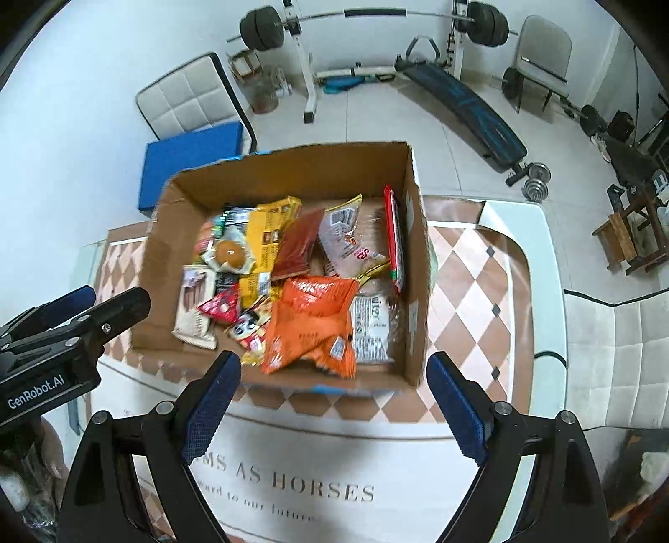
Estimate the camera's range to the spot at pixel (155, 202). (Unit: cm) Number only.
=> 75.1
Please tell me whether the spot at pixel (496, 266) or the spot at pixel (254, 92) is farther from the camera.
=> spot at pixel (254, 92)
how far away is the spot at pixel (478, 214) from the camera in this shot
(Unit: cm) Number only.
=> 32.4
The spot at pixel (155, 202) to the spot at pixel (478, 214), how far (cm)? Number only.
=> 98.2
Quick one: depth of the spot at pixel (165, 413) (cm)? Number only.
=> 6.6
